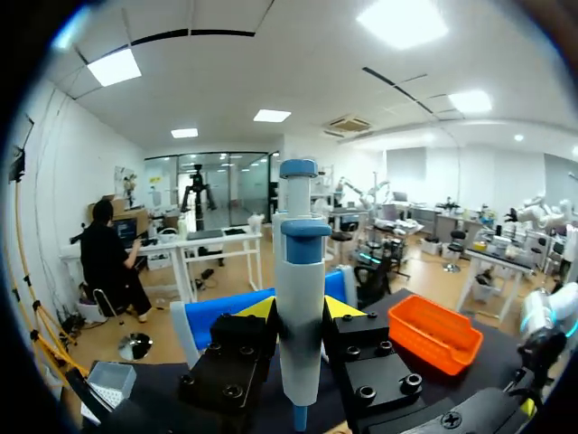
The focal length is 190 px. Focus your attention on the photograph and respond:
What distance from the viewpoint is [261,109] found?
2.963 m

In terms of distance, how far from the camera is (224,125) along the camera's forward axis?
11.811 ft

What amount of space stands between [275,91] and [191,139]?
10.789 ft

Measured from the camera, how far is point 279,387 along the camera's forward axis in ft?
1.034

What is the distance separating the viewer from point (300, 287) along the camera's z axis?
0.263 ft

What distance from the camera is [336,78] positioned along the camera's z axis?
6.183ft

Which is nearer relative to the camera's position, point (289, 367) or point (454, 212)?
point (289, 367)

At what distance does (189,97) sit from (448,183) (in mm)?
5960

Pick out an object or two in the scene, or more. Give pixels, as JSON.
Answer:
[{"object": "blue stand", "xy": [212, 318]}]

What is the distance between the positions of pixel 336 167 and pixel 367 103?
2760 mm

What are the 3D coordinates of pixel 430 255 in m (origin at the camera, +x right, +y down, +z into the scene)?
(2.483, 0.544, 2.970)

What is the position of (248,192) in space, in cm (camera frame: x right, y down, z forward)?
(-154.2, -107.0, 578.1)

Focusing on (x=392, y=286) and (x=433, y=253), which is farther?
(x=433, y=253)

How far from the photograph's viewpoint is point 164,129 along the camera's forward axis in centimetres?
310.0

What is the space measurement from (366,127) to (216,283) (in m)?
4.213

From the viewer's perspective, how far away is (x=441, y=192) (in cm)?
409.3

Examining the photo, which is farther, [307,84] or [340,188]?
[340,188]

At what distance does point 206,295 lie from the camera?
6.470ft
